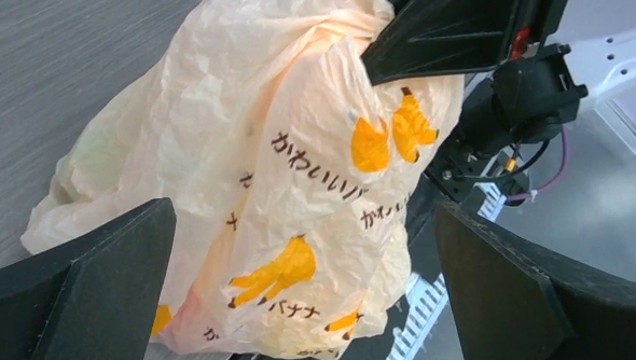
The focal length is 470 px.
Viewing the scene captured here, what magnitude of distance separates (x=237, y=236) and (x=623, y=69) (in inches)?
15.97

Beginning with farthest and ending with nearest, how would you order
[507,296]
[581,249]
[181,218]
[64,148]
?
[581,249] > [64,148] > [181,218] > [507,296]

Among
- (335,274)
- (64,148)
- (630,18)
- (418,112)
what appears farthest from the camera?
(630,18)

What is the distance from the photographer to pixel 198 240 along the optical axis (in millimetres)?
245

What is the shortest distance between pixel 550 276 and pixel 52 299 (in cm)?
8.9

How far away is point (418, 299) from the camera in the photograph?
0.474 m

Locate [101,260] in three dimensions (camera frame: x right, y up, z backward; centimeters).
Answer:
(-4.6, -1.7, -9.9)

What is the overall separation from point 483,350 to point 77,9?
0.445m

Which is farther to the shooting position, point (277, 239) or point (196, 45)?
point (277, 239)

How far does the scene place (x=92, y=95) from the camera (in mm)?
396

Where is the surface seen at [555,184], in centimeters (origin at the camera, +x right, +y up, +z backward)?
(31.8, -0.6, -62.7)

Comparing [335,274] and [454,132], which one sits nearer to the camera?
[335,274]

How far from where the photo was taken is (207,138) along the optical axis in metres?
0.229

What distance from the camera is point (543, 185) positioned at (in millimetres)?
613

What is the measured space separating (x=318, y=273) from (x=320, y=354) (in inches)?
4.11

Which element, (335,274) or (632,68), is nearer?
(335,274)

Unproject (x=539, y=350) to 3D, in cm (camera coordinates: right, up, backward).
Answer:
(4.0, -3.1, -8.6)

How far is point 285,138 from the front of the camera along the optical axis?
0.221 metres

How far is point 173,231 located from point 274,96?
0.093 m

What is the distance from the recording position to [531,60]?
461 mm

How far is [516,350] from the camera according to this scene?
0.095 metres

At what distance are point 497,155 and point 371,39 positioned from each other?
0.409 metres

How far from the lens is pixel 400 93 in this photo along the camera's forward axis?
0.841 ft
